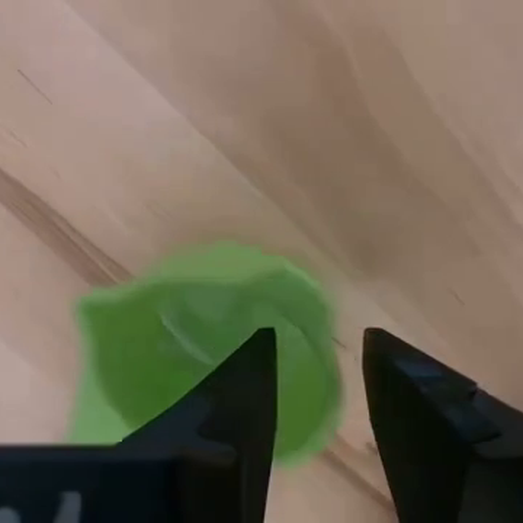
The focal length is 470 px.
Operator: Tell me if the tool tip is pointed at the green cup with no more than 0.03 metres of miss.
Robot: Nope.
Operator: i need the depth for the green cup
Give it in metres. Answer in a sentence.
Robot: From the viewpoint of this photo, the green cup is 0.130 metres away.
